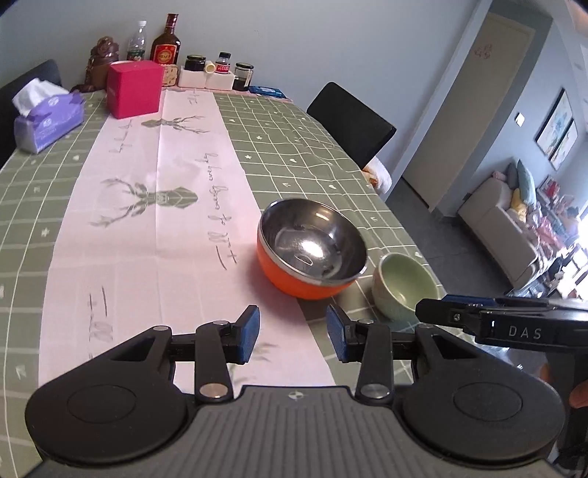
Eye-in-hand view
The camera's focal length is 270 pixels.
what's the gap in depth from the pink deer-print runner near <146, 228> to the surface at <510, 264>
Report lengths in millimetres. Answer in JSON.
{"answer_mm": 1561}
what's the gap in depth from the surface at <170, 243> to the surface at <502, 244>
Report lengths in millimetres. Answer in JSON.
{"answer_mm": 1638}
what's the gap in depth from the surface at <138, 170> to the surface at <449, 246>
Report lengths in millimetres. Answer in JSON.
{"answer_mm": 1723}
